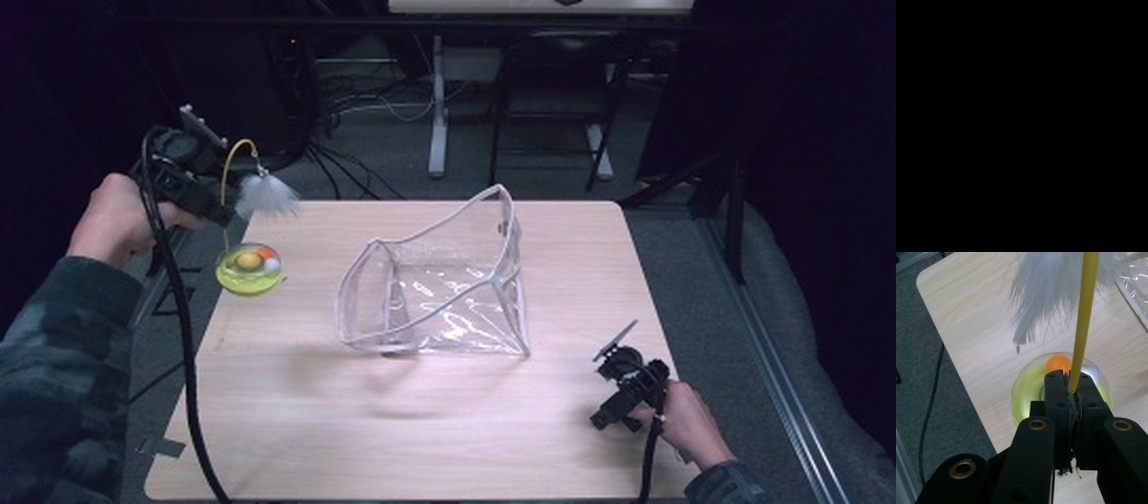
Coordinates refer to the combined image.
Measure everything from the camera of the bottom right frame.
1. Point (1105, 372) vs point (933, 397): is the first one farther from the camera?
Nope
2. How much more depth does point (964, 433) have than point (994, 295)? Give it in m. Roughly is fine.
Roughly 0.67 m
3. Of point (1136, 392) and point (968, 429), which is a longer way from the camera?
Point (968, 429)
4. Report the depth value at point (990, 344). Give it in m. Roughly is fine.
Roughly 0.40 m
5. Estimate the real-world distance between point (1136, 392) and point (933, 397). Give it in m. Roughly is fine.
Roughly 0.98 m
